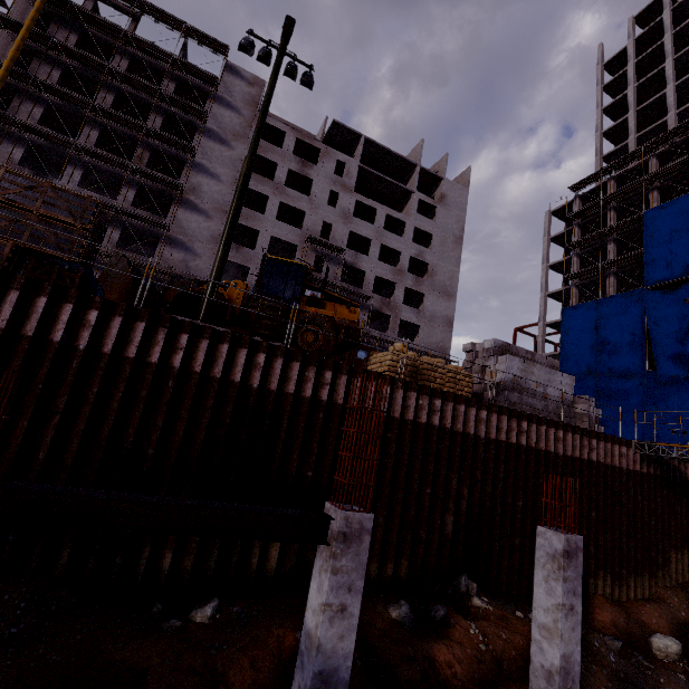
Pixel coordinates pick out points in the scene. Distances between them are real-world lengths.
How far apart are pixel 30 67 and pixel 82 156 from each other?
317 inches

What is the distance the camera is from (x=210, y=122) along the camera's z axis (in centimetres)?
3505

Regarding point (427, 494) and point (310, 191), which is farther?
point (310, 191)

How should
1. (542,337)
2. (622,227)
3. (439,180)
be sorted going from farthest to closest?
(439,180)
(542,337)
(622,227)

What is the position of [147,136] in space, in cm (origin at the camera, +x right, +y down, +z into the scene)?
(-1760, -1864, 3215)

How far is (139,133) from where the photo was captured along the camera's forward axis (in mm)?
31962

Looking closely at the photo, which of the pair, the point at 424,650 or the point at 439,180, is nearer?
the point at 424,650

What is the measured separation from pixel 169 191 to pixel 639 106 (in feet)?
200

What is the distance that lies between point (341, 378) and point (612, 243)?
139 feet

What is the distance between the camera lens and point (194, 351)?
919 cm

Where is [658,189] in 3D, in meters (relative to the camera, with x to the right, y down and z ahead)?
(31.83, -15.75, 36.36)

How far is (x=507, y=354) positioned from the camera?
47.7 ft

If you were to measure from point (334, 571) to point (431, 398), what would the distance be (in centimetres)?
754

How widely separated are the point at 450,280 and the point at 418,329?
7782 millimetres

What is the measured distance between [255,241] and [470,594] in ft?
120

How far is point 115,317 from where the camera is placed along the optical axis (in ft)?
27.9

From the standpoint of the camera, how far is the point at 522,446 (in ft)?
43.0

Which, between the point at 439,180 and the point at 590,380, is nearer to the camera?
the point at 590,380

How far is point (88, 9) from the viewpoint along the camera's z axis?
105 ft

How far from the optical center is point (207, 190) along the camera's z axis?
33.9m

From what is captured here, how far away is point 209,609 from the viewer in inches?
297

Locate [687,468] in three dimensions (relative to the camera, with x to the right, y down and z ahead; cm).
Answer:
(1653, 596, 1719)

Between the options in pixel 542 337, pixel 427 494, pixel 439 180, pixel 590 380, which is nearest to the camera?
pixel 427 494
